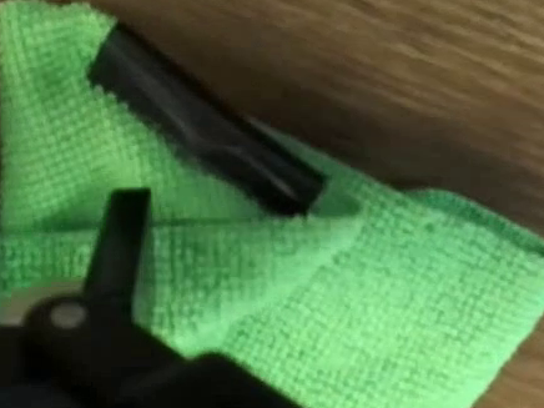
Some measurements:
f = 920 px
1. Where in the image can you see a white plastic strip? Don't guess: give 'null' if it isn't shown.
null
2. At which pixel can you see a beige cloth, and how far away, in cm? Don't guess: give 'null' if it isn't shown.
null
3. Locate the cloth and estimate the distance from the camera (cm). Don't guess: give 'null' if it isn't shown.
(414,293), 18.8 cm
